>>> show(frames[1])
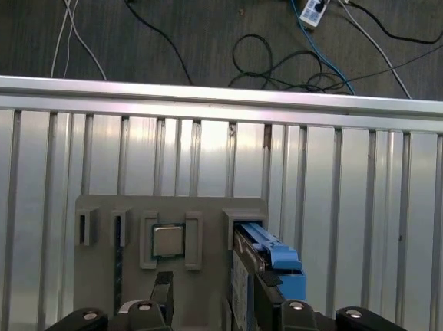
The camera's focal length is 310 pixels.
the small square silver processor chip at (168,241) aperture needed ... 0.032 m
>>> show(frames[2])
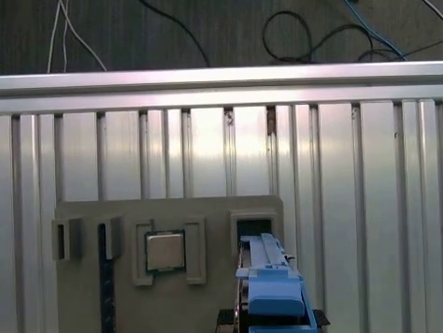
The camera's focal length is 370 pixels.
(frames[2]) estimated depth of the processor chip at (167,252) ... 0.328 m
